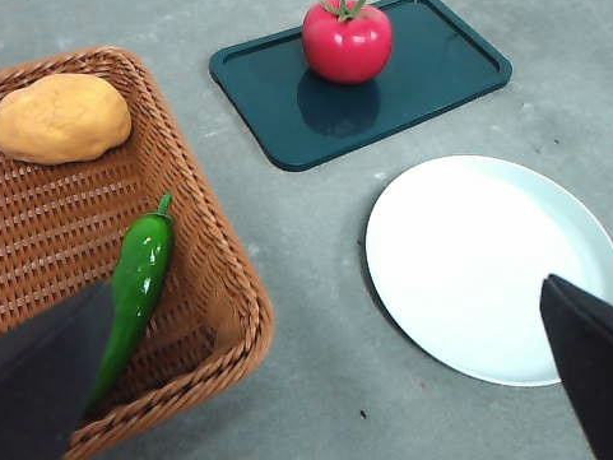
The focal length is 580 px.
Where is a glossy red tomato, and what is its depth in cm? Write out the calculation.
Position in the image: (347, 42)
Opposite edges: (302, 38), (391, 38)
Size in the image = 391 - 302 = 89 px
Actual size ≈ 8.0 cm
Distance = focal length × actual size / size in the image = 580 × 8.0 / 89 = 52.1 cm
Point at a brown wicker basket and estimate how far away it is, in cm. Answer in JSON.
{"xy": [12, 236], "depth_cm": 40.8}
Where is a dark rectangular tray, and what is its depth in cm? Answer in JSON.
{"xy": [303, 119], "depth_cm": 51.4}
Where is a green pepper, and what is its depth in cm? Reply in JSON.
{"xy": [137, 282], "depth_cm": 36.2}
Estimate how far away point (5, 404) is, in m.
0.088
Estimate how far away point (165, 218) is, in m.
0.393
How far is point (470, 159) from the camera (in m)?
0.483
